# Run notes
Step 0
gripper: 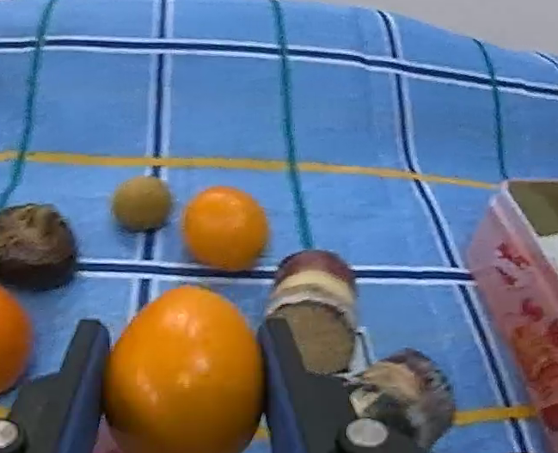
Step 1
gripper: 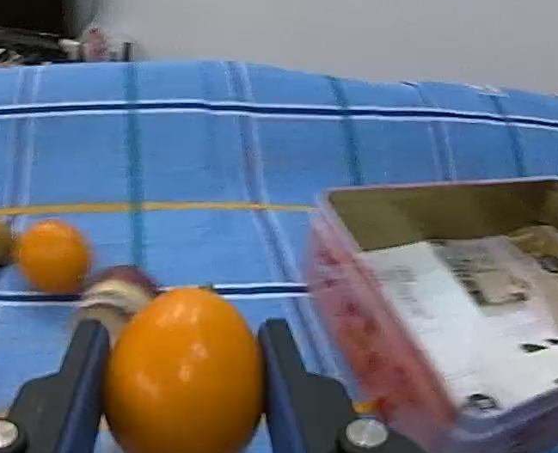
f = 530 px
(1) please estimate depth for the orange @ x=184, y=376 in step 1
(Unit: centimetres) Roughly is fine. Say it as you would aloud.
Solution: Ten centimetres
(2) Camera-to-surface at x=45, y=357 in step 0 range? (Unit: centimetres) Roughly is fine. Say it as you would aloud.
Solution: Nineteen centimetres
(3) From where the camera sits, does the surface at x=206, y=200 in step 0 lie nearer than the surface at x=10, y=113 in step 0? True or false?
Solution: True
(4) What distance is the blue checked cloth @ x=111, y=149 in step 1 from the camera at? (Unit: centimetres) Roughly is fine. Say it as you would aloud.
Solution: Thirty-four centimetres
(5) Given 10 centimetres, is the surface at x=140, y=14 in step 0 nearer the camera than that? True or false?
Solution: False
